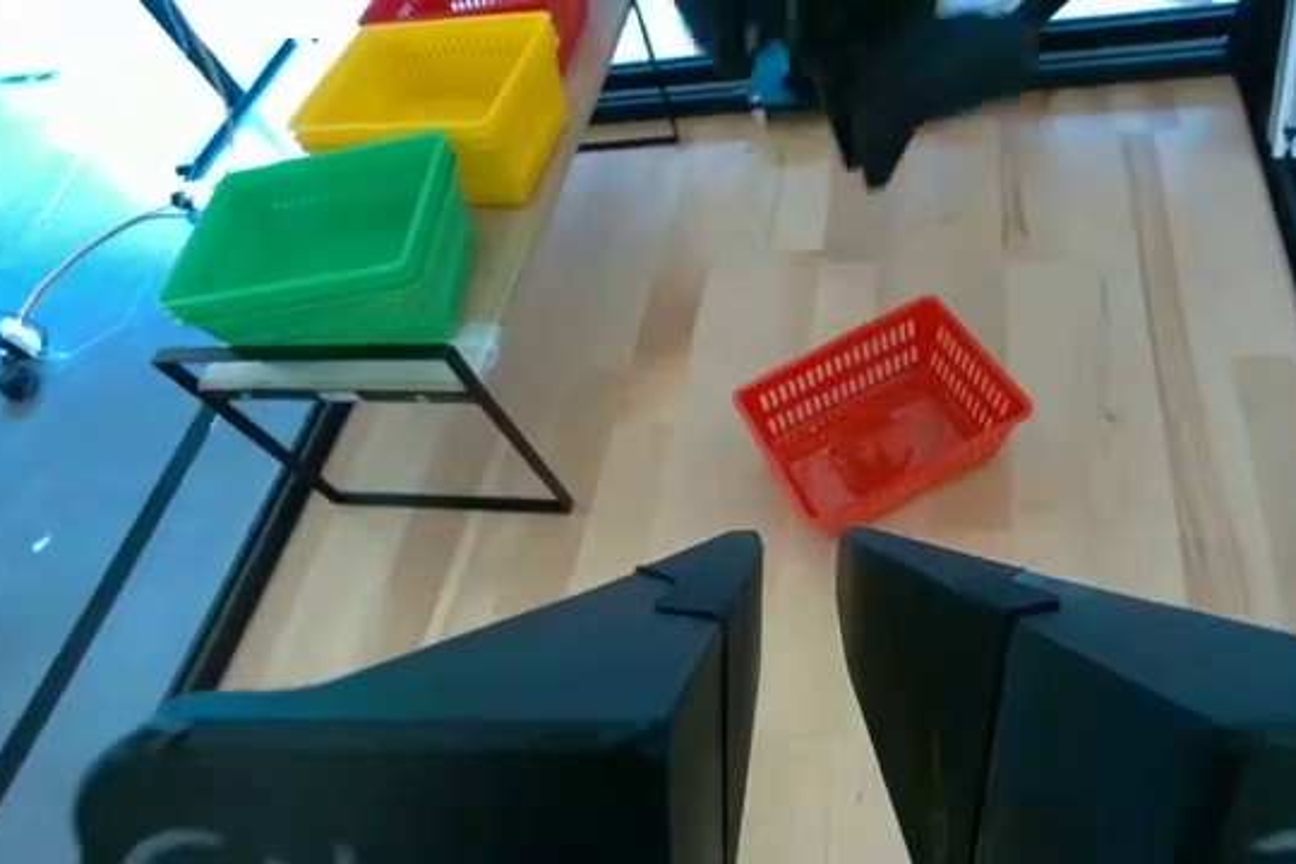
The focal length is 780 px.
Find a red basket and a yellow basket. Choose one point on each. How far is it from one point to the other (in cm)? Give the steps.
Red basket: at (896, 406), depth: about 55.3 cm
Yellow basket: at (454, 75), depth: about 54.2 cm
Offset across the image: about 38.9 cm
Depth offset = 55.3 - 54.2 = 1.1 cm
Total distance = sqrt(offset across the image^2 + depth offset^2) = sqrt(38.9^2 + 1.1^2) = 38.9 cm
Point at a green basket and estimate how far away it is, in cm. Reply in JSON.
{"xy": [325, 255], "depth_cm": 49.9}
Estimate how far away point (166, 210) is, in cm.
266.8
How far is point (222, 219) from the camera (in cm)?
46.6
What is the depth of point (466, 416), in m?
0.63
